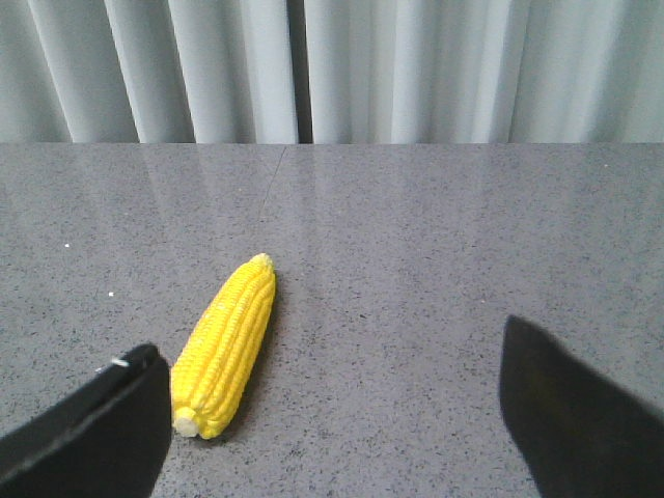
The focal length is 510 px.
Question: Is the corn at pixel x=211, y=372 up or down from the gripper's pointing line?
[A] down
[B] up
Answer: A

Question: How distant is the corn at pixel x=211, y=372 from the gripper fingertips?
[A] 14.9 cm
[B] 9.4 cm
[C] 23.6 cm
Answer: C

